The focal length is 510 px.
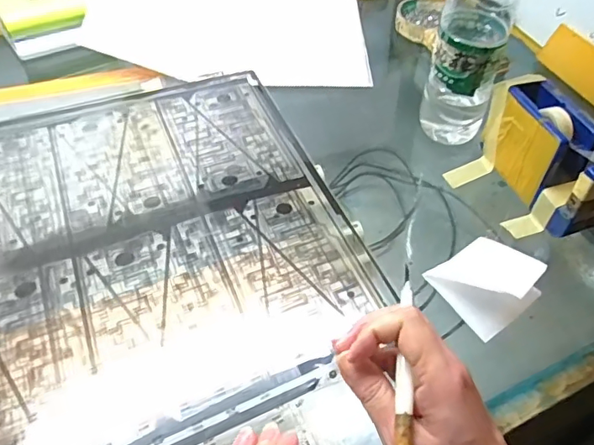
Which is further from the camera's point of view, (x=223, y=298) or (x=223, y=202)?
(x=223, y=202)

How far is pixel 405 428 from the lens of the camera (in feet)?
0.878

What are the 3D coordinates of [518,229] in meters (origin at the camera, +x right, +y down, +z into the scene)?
(0.193, 0.006, 0.425)

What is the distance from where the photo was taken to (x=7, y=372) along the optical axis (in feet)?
1.168

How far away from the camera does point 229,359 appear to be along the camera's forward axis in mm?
357

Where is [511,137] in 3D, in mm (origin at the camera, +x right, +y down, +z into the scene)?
(191, -76, 433)

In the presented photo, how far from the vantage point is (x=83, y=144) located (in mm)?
502

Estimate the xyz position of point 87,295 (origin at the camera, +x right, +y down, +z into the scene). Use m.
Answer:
(-0.147, 0.052, 0.393)

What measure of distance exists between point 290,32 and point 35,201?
0.350 metres

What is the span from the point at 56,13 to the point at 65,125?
0.161 metres

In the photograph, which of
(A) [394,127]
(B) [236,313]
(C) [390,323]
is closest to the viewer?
(C) [390,323]

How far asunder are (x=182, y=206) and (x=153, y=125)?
0.119 metres

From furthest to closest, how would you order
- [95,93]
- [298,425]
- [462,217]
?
1. [462,217]
2. [95,93]
3. [298,425]

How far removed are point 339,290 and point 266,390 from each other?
0.090m

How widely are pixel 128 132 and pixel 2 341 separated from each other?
8.66 inches

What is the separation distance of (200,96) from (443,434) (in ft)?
1.372

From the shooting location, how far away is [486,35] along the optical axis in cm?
46.3

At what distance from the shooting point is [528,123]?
412 mm

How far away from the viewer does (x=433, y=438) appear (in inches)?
10.46

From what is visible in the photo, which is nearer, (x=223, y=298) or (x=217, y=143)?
(x=223, y=298)

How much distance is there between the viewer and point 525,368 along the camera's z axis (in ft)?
1.760

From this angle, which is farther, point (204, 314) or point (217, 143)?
point (217, 143)

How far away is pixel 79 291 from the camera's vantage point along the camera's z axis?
395 mm
